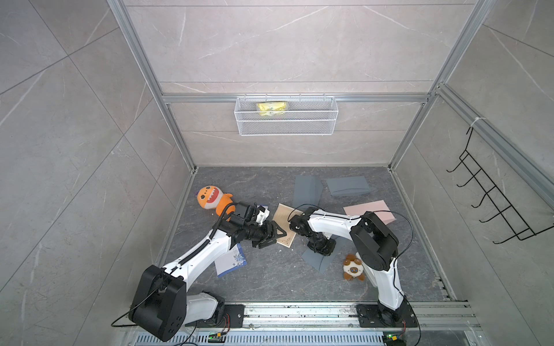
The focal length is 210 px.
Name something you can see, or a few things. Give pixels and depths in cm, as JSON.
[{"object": "brown white bear plush", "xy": [353, 268], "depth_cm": 82.9}]
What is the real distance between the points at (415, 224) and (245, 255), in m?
0.839
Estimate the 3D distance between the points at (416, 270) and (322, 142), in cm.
72.8
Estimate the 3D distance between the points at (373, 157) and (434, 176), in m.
0.339
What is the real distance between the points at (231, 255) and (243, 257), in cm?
5.6
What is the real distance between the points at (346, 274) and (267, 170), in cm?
67.5
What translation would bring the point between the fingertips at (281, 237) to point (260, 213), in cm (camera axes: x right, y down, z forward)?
-7.8, -9.5, -1.1
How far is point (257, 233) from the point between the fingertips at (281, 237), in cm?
12.5
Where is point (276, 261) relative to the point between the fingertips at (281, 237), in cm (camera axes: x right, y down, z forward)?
-2.0, 12.0, 7.6
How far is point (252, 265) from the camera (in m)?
0.870
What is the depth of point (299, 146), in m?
1.159
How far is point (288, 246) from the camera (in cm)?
91.9
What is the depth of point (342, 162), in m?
1.259
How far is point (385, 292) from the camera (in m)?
0.615
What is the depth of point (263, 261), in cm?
88.1
